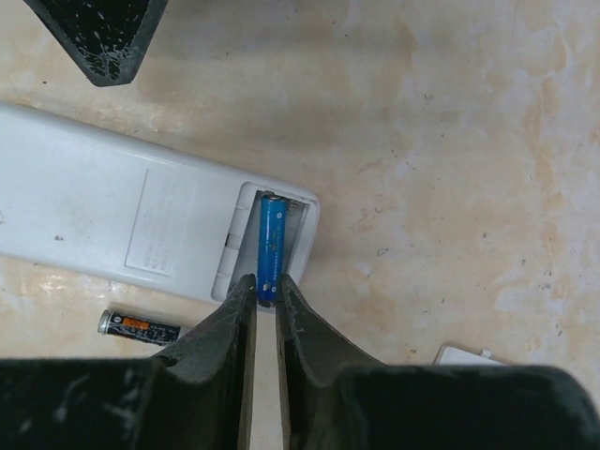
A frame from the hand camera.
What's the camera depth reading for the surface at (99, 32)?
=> 9.9 cm
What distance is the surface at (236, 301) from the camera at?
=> 11.3 cm
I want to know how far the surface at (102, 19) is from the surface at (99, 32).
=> 0.4 cm
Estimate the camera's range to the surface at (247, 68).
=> 15.9 cm
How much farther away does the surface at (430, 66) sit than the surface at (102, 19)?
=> 7.5 cm
